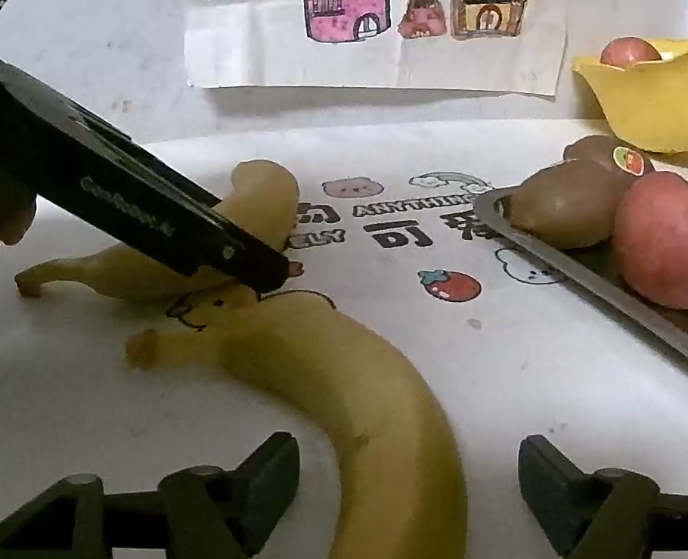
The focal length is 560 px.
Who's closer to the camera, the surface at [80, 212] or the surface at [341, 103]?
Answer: The surface at [80, 212].
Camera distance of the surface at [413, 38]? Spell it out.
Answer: Forty-seven centimetres.
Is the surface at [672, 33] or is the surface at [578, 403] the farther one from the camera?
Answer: The surface at [672, 33].
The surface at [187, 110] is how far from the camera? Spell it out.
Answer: Forty-four centimetres.
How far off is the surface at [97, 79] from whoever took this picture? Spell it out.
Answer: Forty centimetres.
